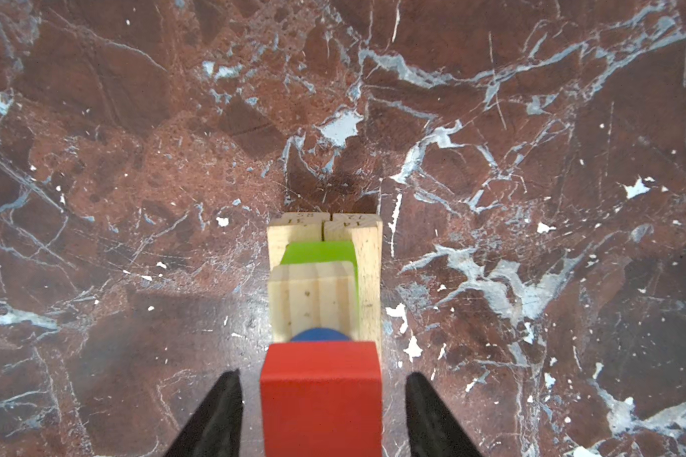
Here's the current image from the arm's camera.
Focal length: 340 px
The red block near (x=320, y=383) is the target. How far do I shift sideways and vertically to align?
0.1 cm left and 1.3 cm up
